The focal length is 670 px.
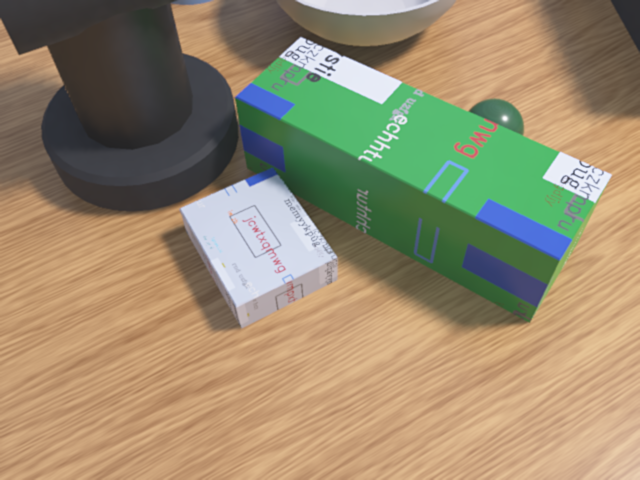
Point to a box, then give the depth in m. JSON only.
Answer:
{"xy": [259, 246], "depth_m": 0.410}

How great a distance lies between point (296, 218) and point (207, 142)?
0.279 feet

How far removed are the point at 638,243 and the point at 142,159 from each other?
32.8 cm

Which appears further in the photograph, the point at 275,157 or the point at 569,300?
the point at 275,157

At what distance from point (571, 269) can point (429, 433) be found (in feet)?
0.47

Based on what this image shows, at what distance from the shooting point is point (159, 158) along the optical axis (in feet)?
1.45

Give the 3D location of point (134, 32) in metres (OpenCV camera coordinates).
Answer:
(-0.106, -0.118, 0.383)

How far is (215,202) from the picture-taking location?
43.0cm

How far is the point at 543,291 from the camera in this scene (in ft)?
1.23

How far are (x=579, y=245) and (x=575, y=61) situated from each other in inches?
7.19

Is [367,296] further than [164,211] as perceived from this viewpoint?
No

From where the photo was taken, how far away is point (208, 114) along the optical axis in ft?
1.53

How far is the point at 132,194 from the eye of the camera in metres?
0.44

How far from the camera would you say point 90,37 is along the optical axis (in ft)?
1.23

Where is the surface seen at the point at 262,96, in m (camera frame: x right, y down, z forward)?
(-0.036, -0.091, 0.424)

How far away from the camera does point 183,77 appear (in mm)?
442

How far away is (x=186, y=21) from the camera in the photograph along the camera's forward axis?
58.2 centimetres

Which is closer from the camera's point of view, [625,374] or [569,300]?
[625,374]
